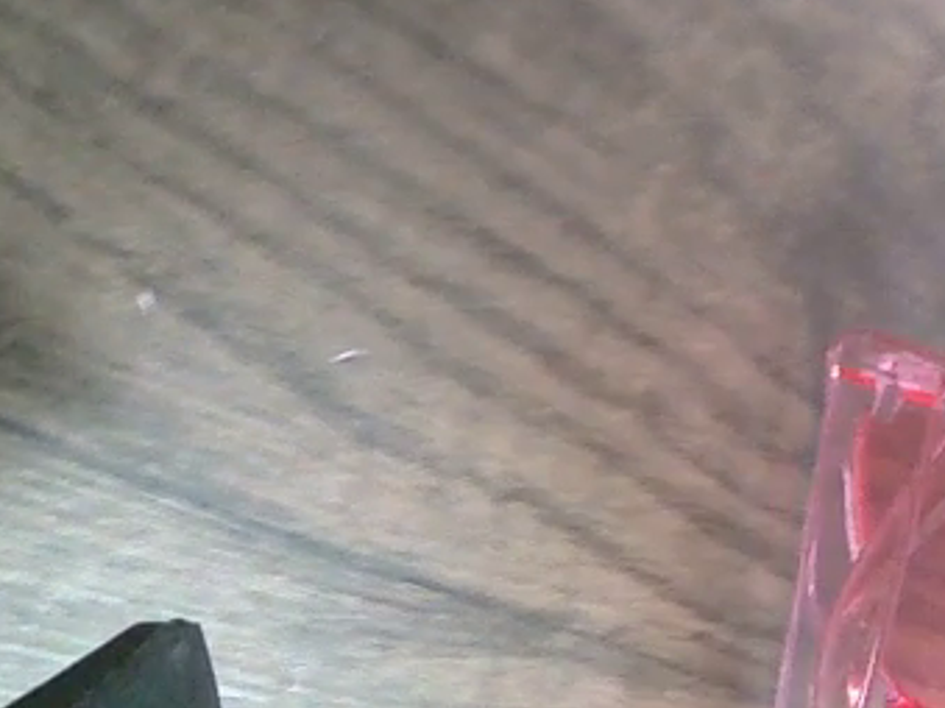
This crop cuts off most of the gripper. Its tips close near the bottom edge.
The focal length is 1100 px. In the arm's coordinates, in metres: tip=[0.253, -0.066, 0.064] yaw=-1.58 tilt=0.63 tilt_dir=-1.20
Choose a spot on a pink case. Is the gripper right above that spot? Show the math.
Pink case: at (940, 531)
Where the gripper would land: (361, 473)
Gap right in the picture ≈ 0.081 m
Gap up in the picture ≈ -0.019 m
Picture right, in the arm's axes = (cos(yaw), sin(yaw)) = (cos(-1.58), sin(-1.58)) = (-0.009, -1.000)
Picture up, in the arm's axes = (-sin(yaw), cos(yaw)) = (1.000, -0.009)
Move = gap right · picture right + gap up · picture up = 0.081 · (-0.009, -1.000) + (-0.019) · (1.000, -0.009) = (-0.020, -0.081) m
Goal = tip + move = (0.253, -0.066) + (-0.020, -0.081) = (0.233, -0.147) m
Distance to move = √((-0.020)² + (-0.081)²) = 0.083 m
Lined up (within 0.02 m)? 0.083 ≥ 0.02, so no
